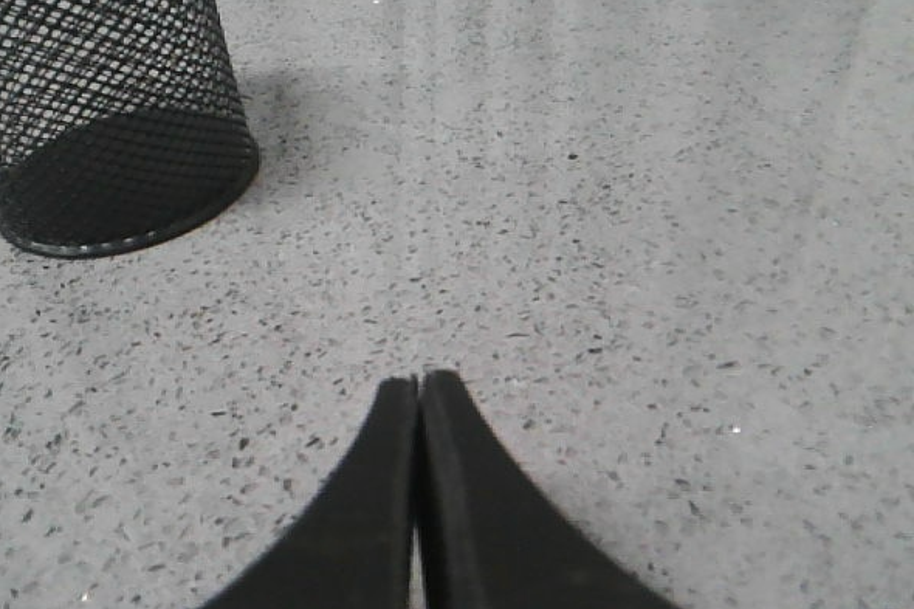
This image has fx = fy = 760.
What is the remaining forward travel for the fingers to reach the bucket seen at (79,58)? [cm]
9.5cm or so.
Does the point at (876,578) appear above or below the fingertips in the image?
The point at (876,578) appears below the fingertips in the image.
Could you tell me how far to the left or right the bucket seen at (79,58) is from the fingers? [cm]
8.5cm to the left.
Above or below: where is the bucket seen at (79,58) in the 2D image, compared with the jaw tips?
In the 2D image, the bucket seen at (79,58) is above the jaw tips.
